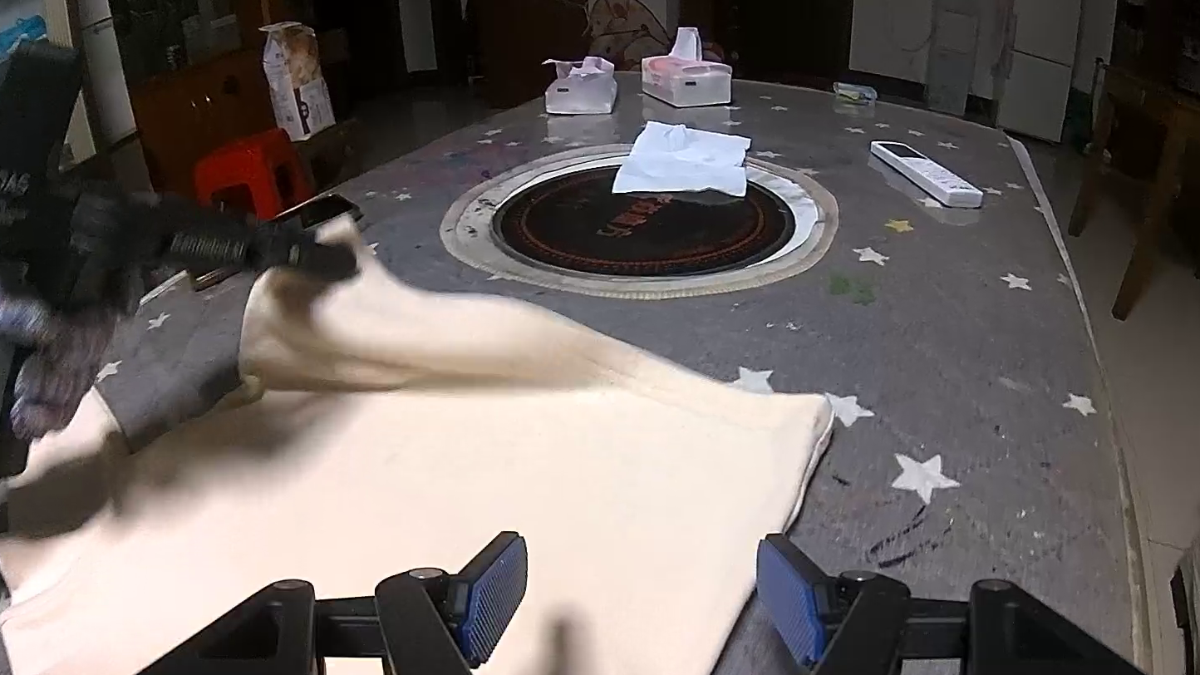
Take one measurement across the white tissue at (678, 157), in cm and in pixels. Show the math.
Physical span: about 10.9 cm
Edges: (628, 156), (743, 160)
Span in pixels = sqrt((743 - 628)^2 + (160 - 156)^2) = 115 px
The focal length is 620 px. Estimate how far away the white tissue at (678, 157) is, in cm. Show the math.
Depth = focal length * physical span / span in pixels = 620 * 10.9 / 115 = 58.8 cm
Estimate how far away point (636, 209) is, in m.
0.479
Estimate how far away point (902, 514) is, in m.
0.228
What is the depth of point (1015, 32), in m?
2.977
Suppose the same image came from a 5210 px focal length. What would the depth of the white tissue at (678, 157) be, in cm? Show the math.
Depth = focal length * physical span / span in pixels = 5210 * 10.9 / 115 = 493.8 cm
